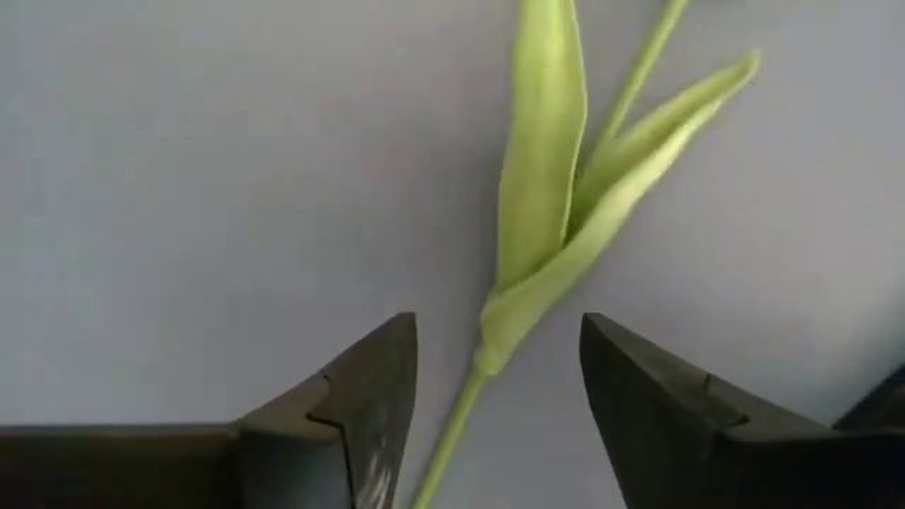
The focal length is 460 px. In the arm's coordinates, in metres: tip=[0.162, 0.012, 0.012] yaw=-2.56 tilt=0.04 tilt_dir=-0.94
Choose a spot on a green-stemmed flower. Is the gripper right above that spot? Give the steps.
Green-stemmed flower: pixel (545, 241)
Where the gripper would land: (496, 302)
Offset right in the picture ≈ 0.012 m
Offset up in the picture ≈ 0.018 m
Picture right, in the arm's axes = (cos(yaw), sin(yaw)) = (cos(-2.56), sin(-2.56)) = (-0.836, -0.549)
Picture up, in the arm's axes = (-sin(yaw), cos(yaw)) = (0.549, -0.836)
Move = offset right × picture right + offset up × picture up = 0.012 × (-0.836, -0.549) + 0.018 × (0.549, -0.836) = (0.000, -0.022) m
New position = tip + move = (0.162, 0.012) + (0.000, -0.022) = (0.162, -0.010) m
Distance to move = √(0.000² + (-0.022)²) = 0.022 m
Lined up (within 0.02 m)? 0.022 ≥ 0.02, so no
